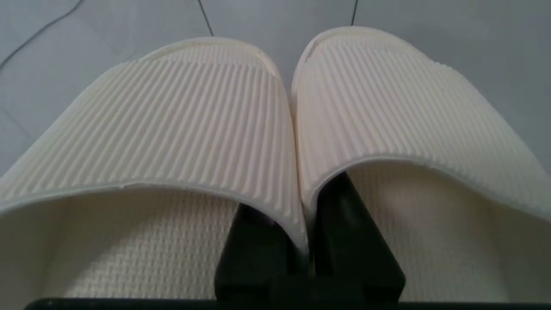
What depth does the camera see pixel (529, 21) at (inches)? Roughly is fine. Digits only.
11

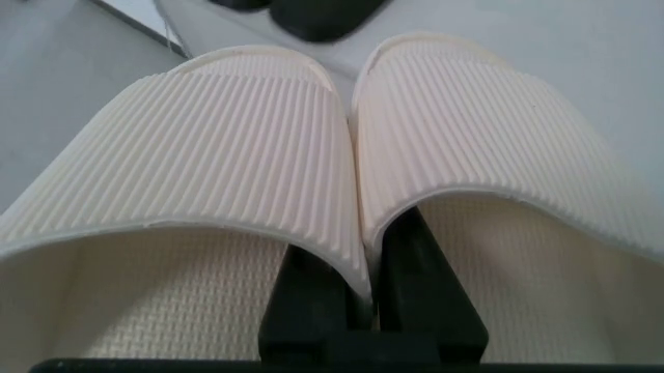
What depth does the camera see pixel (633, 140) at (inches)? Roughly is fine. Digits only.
8

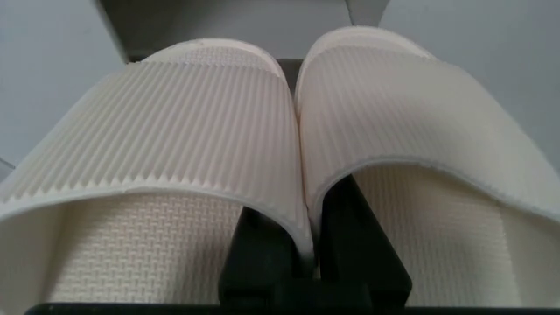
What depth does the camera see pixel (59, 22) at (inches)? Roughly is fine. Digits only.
9

